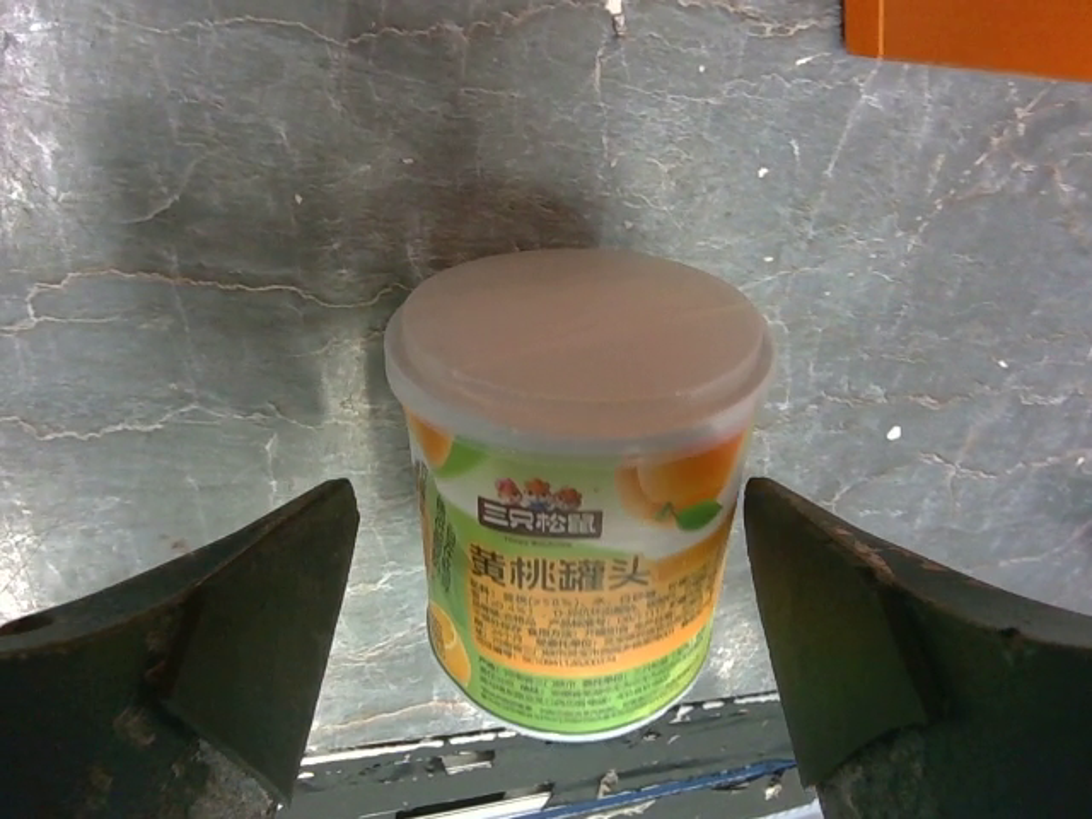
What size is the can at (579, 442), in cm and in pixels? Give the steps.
True size ≈ 10.8 cm
Opposite edges: (579, 251), (579, 739)
Apparent size = 739 − 251 = 488 px
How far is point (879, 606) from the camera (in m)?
0.085
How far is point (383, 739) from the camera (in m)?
0.233
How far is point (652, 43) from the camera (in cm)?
14.7
